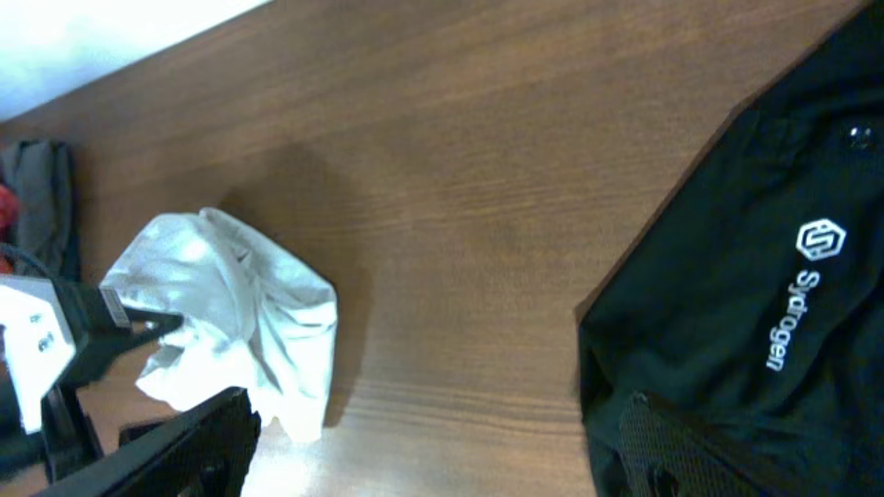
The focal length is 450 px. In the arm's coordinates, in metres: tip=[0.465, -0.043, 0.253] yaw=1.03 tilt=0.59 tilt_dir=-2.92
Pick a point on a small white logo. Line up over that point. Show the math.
Small white logo: at (821, 234)
Spot straight below the gripper: (587, 289)
Offset right in the image ≈ 0.134 m
Offset up in the image ≈ 0.041 m
Image right, in the arm's axes = (cos(yaw), sin(yaw)) = (cos(1.03), sin(1.03)) = (0.515, 0.857)
Image up, in the arm's axes = (-sin(yaw), cos(yaw)) = (-0.857, 0.515)
Move = offset right × image right + offset up × image up = 0.134 × (0.515, 0.857) + 0.041 × (-0.857, 0.515) = (0.034, 0.136) m
New position = tip + move = (0.465, -0.043) + (0.034, 0.136) = (0.499, 0.093) m
Length of the move = √(0.034² + 0.136²) = 0.140 m
Lined up before the move (within 0.02 m)? 0.140 ≥ 0.02, so no
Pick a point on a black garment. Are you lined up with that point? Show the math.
Black garment: at (732, 325)
Spot straight below the gripper: (587, 289)
Offset right in the image ≈ 0.091 m
Offset up in the image ≈ -0.018 m
Image right, in the arm's axes = (cos(yaw), sin(yaw)) = (cos(1.03), sin(1.03)) = (0.515, 0.857)
Image up, in the arm's axes = (-sin(yaw), cos(yaw)) = (-0.857, 0.515)
Move = offset right × image right + offset up × image up = 0.091 × (0.515, 0.857) + (-0.018) × (-0.857, 0.515) = (0.062, 0.069) m
New position = tip + move = (0.465, -0.043) + (0.062, 0.069) = (0.527, 0.026) m
Length of the move = √(0.062² + 0.069²) = 0.093 m
Lined up (within 0.02 m)? 0.093 ≥ 0.02, so no
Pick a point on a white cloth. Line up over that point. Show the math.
White cloth: at (200, 268)
Spot straight below the gripper: (587, 289)
Offset right in the image ≈ -0.309 m
Offset up in the image ≈ 0.012 m
Image right, in the arm's axes = (cos(yaw), sin(yaw)) = (cos(1.03), sin(1.03)) = (0.515, 0.857)
Image up, in the arm's axes = (-sin(yaw), cos(yaw)) = (-0.857, 0.515)
Move = offset right × image right + offset up × image up = -0.309 × (0.515, 0.857) + 0.012 × (-0.857, 0.515) = (-0.169, -0.259) m
New position = tip + move = (0.465, -0.043) + (-0.169, -0.259) = (0.296, -0.302) m
Length of the move = √((-0.169)² + (-0.259)²) = 0.309 m
Lined up before the move (within 0.02 m)? 0.309 ≥ 0.02, so no
